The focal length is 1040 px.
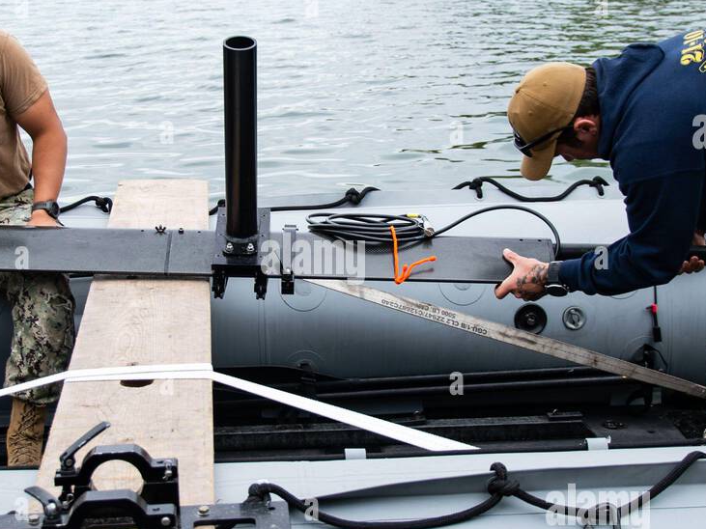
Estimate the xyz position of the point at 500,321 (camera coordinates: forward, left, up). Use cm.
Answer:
(355, -50, -20)

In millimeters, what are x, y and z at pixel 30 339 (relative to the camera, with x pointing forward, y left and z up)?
(3129, 986, -229)

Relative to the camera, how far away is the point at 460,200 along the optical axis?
408cm

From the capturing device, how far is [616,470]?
239 centimetres

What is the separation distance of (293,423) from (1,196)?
124cm

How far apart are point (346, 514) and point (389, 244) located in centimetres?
114

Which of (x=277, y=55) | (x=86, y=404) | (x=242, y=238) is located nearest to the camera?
(x=86, y=404)

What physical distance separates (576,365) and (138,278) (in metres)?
1.51

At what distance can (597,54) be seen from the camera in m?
10.8

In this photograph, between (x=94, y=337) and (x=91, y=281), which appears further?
(x=91, y=281)

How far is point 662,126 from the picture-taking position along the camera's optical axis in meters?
2.62

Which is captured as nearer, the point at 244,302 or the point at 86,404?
the point at 86,404

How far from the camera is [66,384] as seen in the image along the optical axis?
2.49 m

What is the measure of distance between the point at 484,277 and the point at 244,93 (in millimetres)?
929

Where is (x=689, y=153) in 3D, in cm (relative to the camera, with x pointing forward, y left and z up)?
(261, -83, 27)

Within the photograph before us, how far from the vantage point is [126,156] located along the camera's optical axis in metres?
7.66

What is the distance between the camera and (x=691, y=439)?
3285mm

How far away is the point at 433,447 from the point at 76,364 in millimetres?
949

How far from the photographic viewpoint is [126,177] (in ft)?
23.8

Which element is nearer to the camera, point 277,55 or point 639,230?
point 639,230

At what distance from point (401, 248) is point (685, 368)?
1.14 meters

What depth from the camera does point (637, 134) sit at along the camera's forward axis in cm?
265

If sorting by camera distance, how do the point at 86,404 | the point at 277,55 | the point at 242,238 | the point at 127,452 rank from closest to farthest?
the point at 127,452
the point at 86,404
the point at 242,238
the point at 277,55
